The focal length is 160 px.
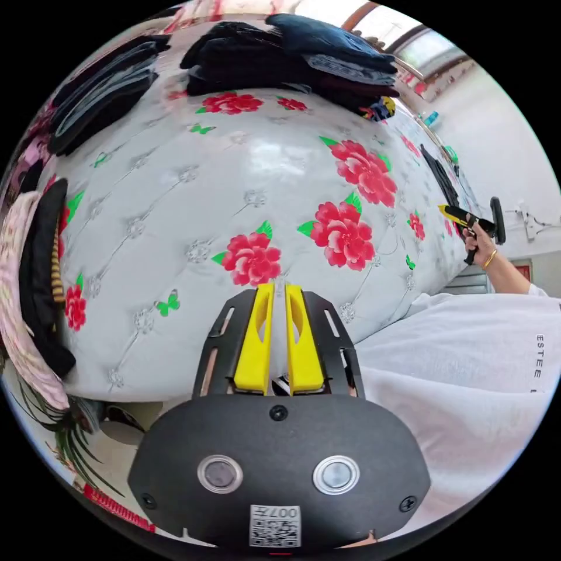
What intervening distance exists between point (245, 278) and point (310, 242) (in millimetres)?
107

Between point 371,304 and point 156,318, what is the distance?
326 mm

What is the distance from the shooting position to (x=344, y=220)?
258 mm

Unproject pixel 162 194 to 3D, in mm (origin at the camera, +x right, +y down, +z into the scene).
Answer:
(-180, -137, 185)

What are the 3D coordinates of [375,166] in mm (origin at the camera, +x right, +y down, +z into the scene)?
(224, -289, 298)

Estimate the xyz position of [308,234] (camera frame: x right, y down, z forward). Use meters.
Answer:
(0.039, -0.078, 0.238)

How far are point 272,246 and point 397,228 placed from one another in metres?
0.28

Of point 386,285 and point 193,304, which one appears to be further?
point 386,285

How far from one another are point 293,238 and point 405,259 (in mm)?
255

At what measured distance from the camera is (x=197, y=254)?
7.74 inches

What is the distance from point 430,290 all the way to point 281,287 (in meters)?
0.40

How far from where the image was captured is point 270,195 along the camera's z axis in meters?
0.23

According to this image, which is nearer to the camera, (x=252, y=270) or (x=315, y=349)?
(x=315, y=349)

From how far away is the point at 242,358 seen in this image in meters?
0.07

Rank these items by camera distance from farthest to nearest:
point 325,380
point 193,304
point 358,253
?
point 358,253 → point 193,304 → point 325,380

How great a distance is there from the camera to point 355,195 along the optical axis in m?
0.27

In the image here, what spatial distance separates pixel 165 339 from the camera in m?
0.17

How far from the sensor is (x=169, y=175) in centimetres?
18.8

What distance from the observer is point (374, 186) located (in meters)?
0.29

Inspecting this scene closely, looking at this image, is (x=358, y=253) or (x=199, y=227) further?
(x=358, y=253)

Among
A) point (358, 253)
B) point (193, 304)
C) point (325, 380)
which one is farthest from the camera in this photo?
point (358, 253)

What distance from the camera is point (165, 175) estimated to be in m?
0.19

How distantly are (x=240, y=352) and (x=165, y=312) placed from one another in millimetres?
169
